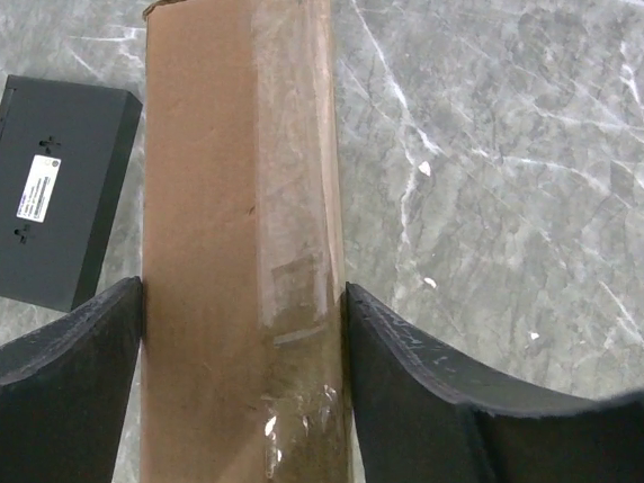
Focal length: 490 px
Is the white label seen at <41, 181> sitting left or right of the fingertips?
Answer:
Left.
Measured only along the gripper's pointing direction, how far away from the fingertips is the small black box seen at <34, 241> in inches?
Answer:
About 4.8 inches.
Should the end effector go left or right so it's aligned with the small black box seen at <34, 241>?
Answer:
For the small black box seen at <34, 241>, it's left.
